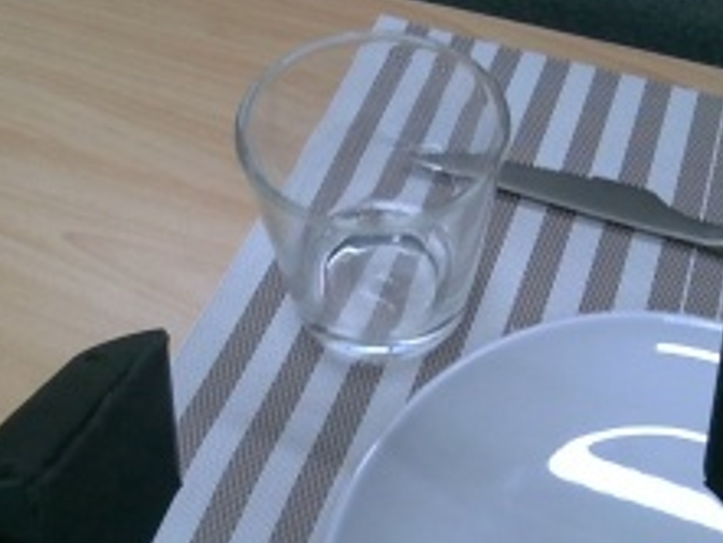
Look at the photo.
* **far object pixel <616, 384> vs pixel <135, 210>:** pixel <135, 210>
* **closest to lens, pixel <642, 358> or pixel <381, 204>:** pixel <642, 358>
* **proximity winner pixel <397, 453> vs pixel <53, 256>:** pixel <397, 453>
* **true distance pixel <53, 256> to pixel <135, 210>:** 36 mm
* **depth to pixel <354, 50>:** 218 mm
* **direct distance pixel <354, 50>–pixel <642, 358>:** 133 mm
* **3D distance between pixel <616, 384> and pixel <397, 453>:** 76 mm
